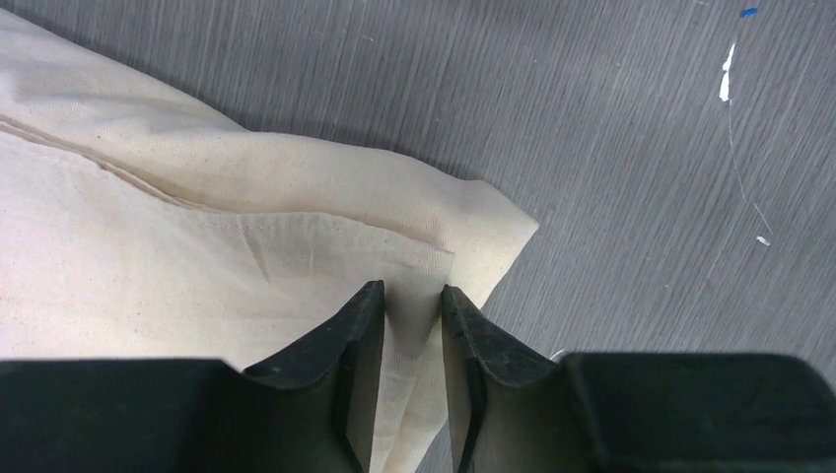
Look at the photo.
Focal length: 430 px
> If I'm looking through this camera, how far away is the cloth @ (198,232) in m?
0.150 m.
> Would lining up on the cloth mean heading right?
Nope.
